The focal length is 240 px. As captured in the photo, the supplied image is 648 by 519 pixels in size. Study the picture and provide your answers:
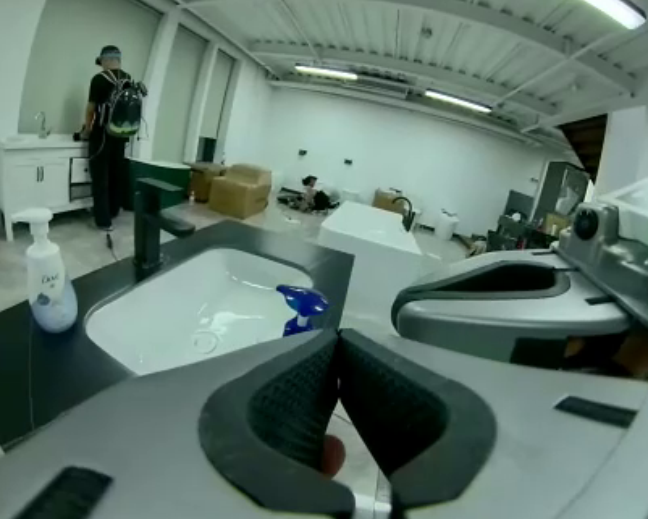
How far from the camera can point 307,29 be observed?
270.9 centimetres

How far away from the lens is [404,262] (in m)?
1.77

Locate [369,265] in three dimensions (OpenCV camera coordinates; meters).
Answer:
(0.341, 0.053, 1.843)

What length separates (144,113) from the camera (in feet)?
8.17

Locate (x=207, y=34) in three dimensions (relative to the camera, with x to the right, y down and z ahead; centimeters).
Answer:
(-194.7, -347.3, 269.5)

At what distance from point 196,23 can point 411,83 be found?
3.89 meters

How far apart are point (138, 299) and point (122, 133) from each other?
2252 millimetres

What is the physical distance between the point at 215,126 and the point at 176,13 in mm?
2122

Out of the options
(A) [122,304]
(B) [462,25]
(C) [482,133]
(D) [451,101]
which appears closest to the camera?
(A) [122,304]

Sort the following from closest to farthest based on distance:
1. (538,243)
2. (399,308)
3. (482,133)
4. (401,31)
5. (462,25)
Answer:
(399,308) → (462,25) → (401,31) → (538,243) → (482,133)

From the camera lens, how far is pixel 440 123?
417.6cm

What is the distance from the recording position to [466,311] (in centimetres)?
9.5

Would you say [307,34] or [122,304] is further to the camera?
[307,34]

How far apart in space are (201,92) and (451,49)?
395.7 centimetres

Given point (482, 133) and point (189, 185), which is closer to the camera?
point (189, 185)

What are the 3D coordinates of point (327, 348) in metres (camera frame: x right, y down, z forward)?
(0.001, 0.038, 0.104)

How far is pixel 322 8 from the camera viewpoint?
209.9 centimetres

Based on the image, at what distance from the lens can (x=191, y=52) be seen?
108.04 inches

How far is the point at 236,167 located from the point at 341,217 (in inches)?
81.37

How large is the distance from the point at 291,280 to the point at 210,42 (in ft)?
14.99

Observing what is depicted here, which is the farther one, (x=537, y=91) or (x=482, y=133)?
(x=482, y=133)

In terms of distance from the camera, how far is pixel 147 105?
247.4cm

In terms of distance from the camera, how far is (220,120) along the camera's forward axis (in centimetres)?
403.0
